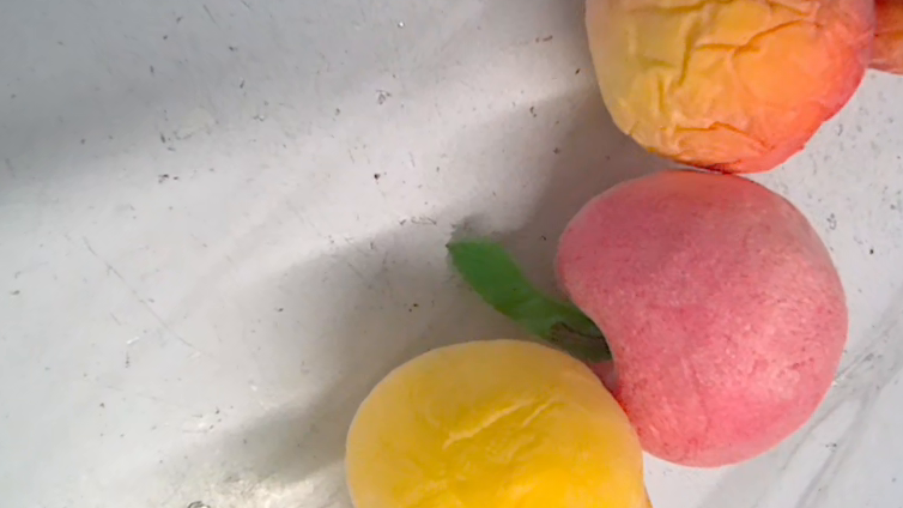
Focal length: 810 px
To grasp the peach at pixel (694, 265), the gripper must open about 5.7 centimeters.
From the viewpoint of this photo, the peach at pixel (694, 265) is 18.2 centimeters away.
